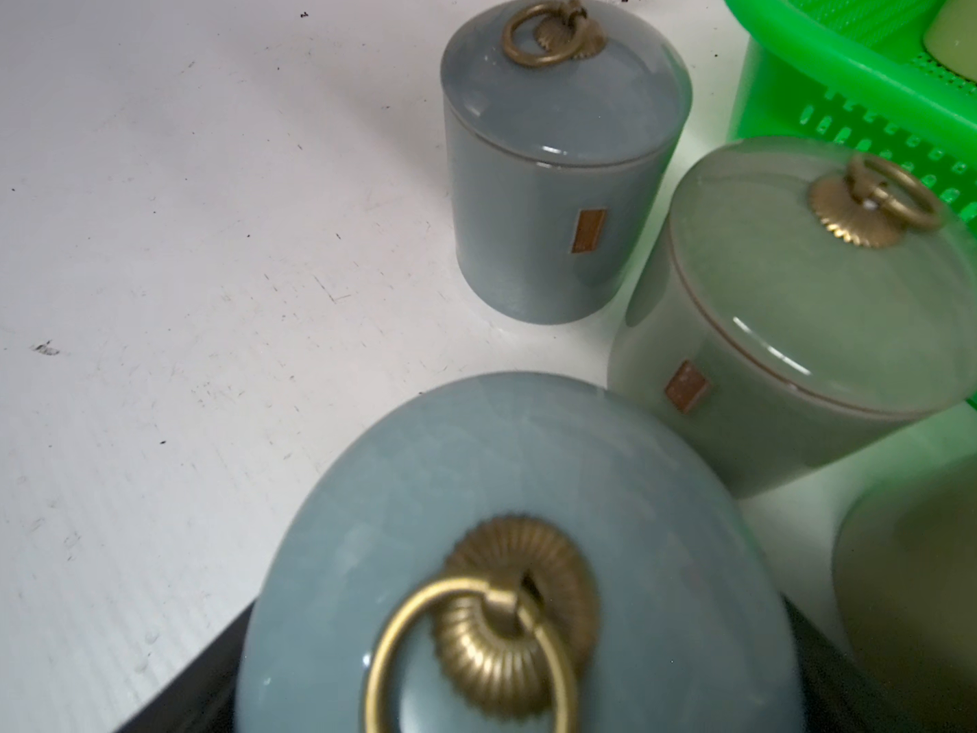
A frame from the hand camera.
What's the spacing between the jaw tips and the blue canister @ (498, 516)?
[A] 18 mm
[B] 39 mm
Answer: [B]
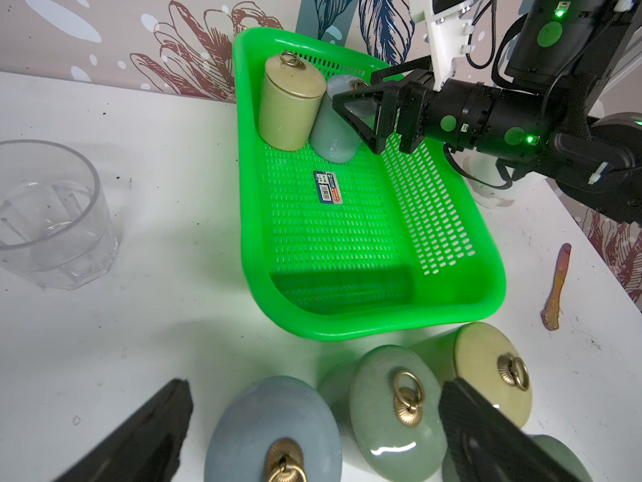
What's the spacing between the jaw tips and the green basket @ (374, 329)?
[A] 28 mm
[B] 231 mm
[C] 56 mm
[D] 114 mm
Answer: [D]
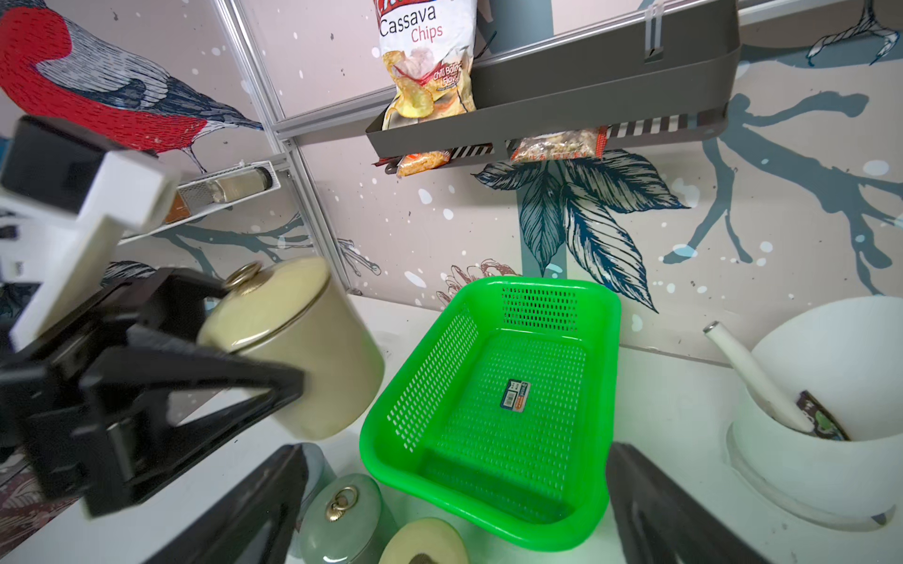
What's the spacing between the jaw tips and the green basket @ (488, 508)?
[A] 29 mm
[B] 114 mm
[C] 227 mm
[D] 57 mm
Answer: [C]
